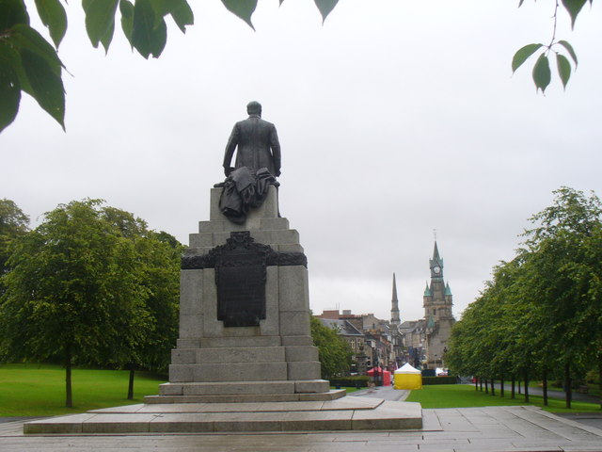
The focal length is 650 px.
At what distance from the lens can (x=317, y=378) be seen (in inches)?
632

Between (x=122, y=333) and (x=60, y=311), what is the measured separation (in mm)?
3641

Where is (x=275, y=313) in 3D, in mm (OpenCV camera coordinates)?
(-672, 2260, 16766)

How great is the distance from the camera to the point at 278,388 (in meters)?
15.3

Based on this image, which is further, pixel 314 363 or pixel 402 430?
pixel 314 363

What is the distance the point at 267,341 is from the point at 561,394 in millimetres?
53918

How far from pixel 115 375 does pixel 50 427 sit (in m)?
54.5

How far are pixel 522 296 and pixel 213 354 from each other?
17.9 metres

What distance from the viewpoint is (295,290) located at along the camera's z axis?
16.9 meters

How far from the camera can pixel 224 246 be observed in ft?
56.3

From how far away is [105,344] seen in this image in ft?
105

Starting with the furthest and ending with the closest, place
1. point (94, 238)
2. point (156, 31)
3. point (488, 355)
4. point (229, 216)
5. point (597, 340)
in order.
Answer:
point (488, 355), point (94, 238), point (597, 340), point (229, 216), point (156, 31)

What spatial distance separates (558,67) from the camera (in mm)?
2918

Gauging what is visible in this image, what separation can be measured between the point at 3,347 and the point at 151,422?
74.2 feet

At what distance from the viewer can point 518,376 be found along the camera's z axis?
145ft

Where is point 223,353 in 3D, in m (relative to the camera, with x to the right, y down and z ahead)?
(-1.96, 3.22, 16.31)

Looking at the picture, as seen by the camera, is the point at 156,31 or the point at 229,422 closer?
the point at 156,31

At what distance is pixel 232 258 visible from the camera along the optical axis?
56.1 feet

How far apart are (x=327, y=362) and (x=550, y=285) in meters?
51.1

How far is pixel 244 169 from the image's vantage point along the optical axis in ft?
59.9

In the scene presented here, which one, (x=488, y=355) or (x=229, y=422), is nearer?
(x=229, y=422)

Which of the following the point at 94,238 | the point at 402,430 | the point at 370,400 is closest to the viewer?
the point at 402,430

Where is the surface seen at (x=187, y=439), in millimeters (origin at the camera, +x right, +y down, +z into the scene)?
(-1954, 3672, 11125)
